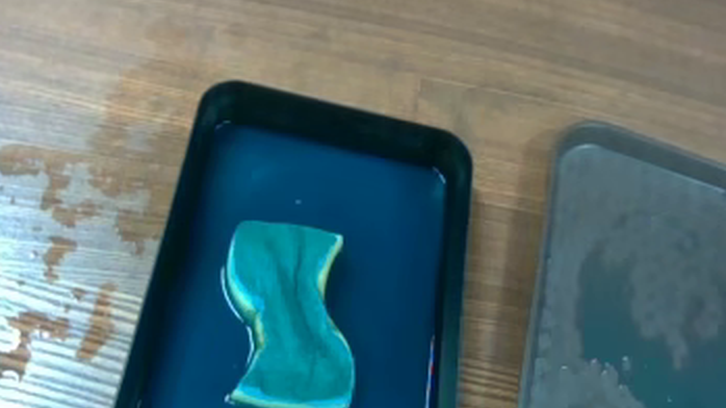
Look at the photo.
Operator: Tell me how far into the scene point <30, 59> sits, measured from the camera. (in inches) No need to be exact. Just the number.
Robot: 19
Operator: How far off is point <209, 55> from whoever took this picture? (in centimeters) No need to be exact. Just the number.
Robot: 51
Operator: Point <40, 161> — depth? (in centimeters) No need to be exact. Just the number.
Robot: 45
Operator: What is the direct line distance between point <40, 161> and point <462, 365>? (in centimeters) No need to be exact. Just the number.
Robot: 30
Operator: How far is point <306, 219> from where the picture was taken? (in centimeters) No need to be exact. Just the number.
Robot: 46
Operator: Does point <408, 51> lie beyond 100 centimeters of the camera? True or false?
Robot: False
